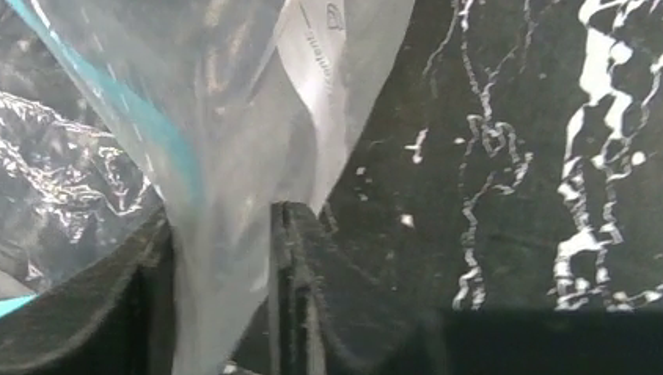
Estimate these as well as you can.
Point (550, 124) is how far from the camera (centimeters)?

29.1 cm

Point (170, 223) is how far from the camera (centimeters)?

13.5 cm

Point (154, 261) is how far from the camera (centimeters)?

10.7 cm

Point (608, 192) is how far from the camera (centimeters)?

27.6 cm

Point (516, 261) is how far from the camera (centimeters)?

29.1 cm

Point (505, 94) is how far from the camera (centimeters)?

30.3 cm

